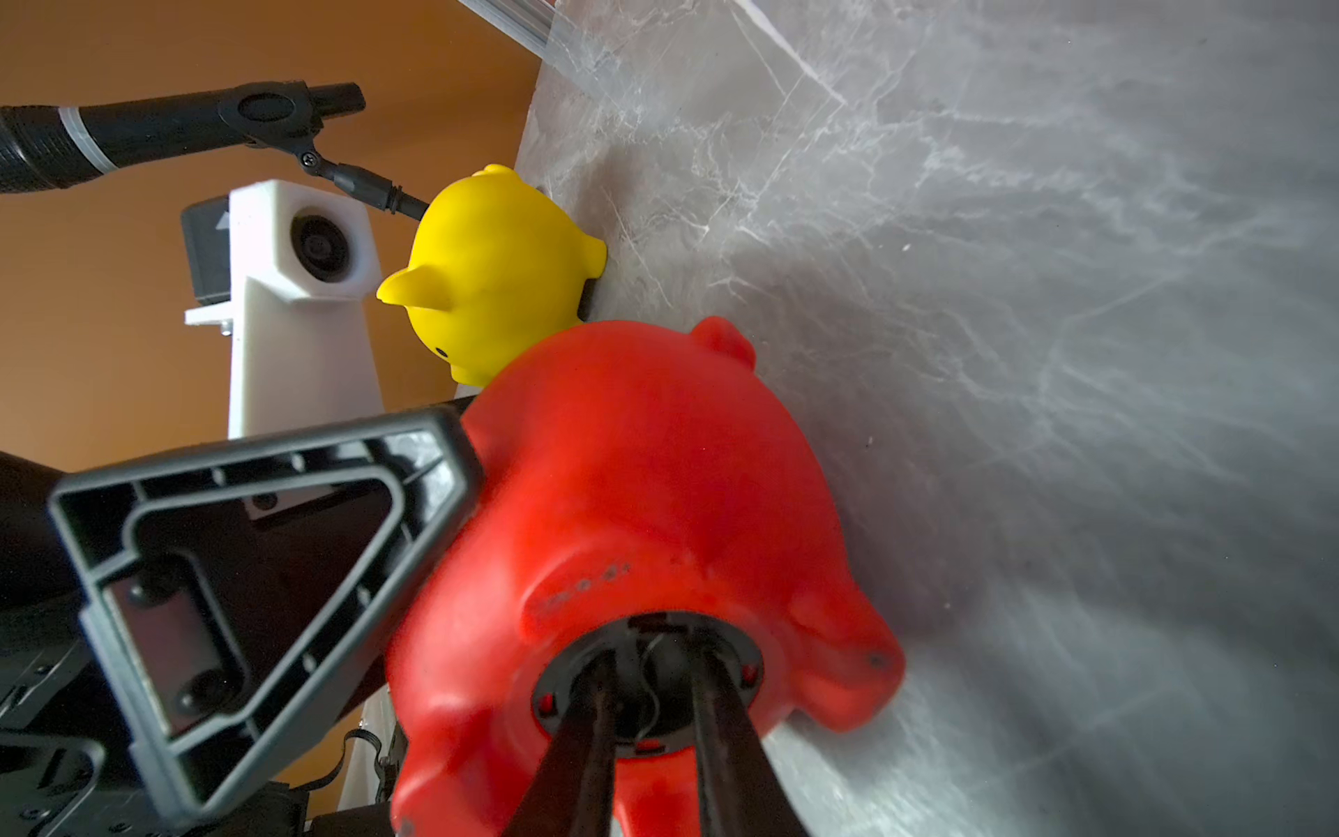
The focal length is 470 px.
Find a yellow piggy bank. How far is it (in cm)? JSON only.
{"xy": [504, 259], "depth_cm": 25.1}
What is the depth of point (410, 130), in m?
0.557
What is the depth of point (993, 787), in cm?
9.3
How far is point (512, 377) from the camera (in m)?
0.099
